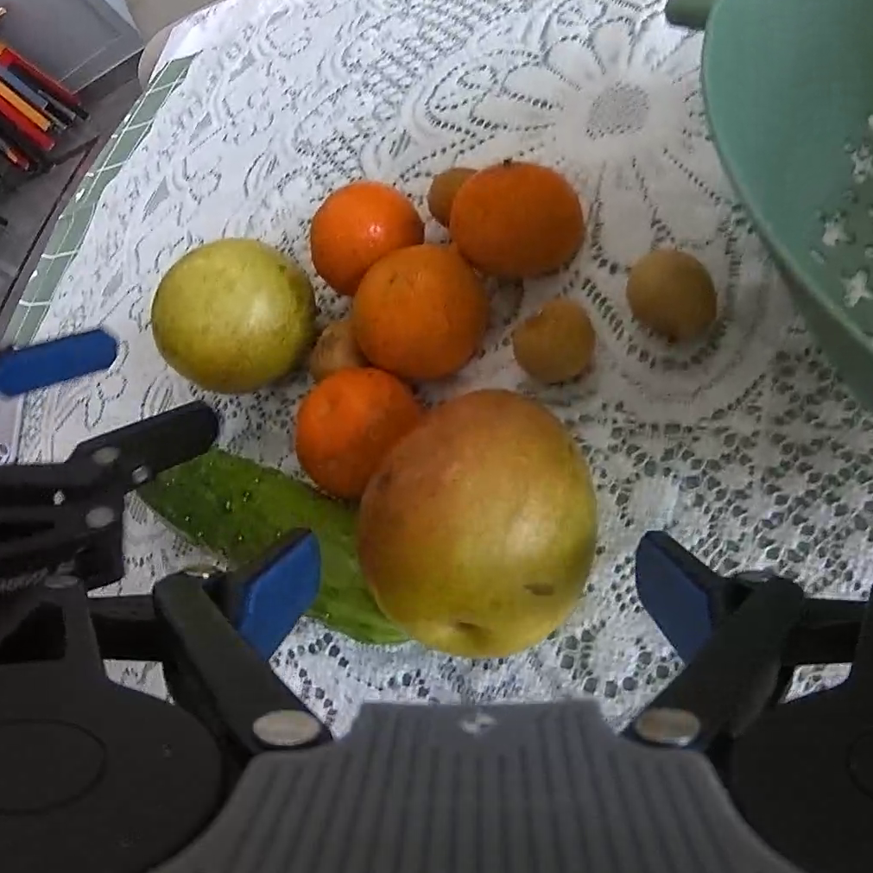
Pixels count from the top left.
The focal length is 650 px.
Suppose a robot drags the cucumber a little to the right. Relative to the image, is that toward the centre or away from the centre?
toward the centre
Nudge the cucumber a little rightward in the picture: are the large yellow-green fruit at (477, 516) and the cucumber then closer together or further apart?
closer together
